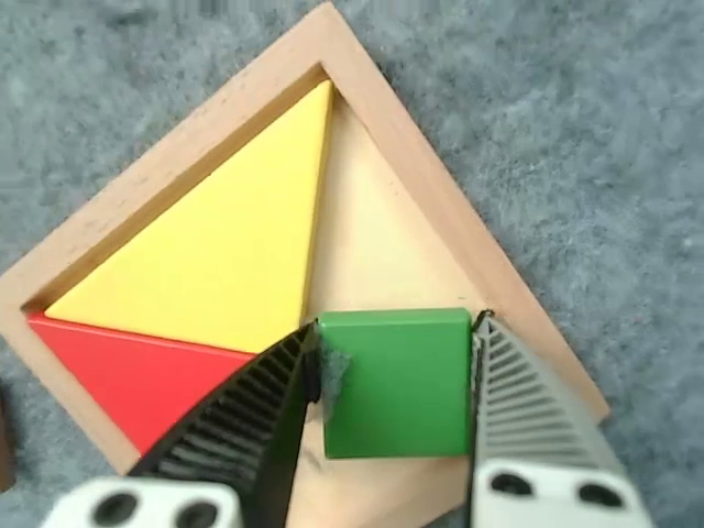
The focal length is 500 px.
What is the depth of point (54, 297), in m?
0.134
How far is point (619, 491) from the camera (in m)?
0.071
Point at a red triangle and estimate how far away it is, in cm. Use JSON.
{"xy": [145, 380], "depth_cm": 13.2}
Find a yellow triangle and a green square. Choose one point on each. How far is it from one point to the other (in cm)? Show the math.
Yellow triangle: pixel (213, 275), depth ≈ 12.5 cm
Green square: pixel (402, 404), depth ≈ 12.2 cm
Difference across the image ≈ 5.7 cm
Depth difference = 12.5 - 12.2 = 0.3 cm
Straight-line distance = sqrt(difference across the image^2 + depth difference^2) = sqrt(5.7^2 + 0.3^2) = 5.7 cm
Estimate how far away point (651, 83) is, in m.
0.117
